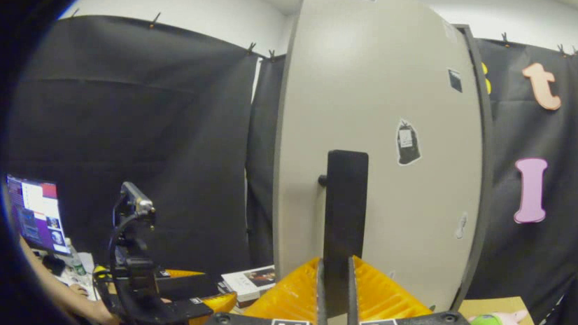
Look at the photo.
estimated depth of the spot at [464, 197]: 0.229 metres.
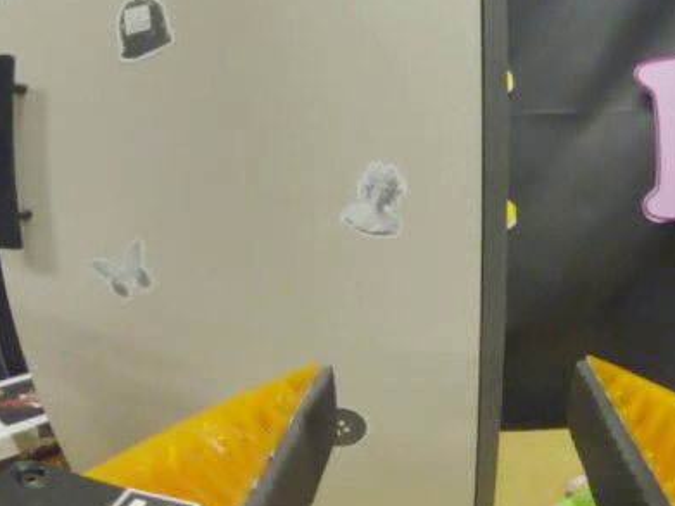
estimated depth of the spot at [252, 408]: 0.138 metres.
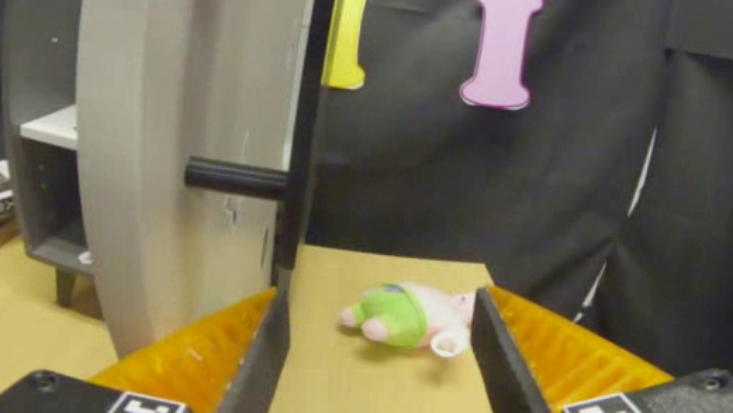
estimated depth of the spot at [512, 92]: 0.745 metres.
